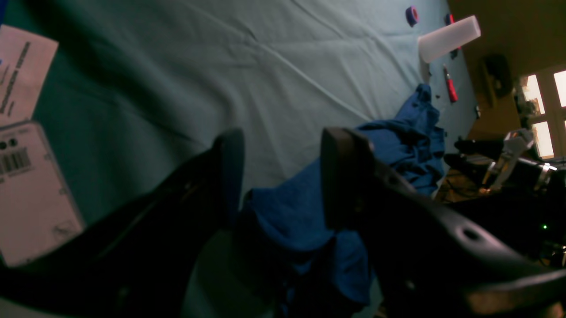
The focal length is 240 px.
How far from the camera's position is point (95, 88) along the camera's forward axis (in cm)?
18.3

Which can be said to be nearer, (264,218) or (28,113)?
(28,113)

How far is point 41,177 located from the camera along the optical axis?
0.496ft

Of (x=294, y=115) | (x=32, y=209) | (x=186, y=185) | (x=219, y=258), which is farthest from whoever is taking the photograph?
(x=294, y=115)

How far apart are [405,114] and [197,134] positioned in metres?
0.466

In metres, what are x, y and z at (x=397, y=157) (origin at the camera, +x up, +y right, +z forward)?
(0.009, 0.201, 0.441)

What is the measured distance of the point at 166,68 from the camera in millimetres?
221

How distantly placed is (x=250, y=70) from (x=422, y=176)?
429 mm

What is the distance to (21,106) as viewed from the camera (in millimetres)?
155

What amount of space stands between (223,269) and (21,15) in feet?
0.801

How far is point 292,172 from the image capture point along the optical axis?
0.995 ft

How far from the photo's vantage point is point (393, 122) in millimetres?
455

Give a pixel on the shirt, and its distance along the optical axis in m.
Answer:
[292,212], 0.269 m

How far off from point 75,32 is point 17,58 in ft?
0.138

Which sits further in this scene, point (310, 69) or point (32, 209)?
point (310, 69)

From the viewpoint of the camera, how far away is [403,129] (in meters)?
0.471

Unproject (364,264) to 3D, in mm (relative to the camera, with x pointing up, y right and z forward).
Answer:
(-135, 101, 315)

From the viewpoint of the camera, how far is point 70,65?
17.5 cm
